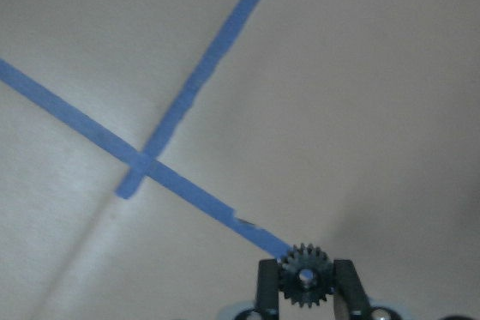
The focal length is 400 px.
Prompt: Estimate the bearing gear at [305, 269]'s real width, not how big it looks in the image. [cm]
Response: 2.0

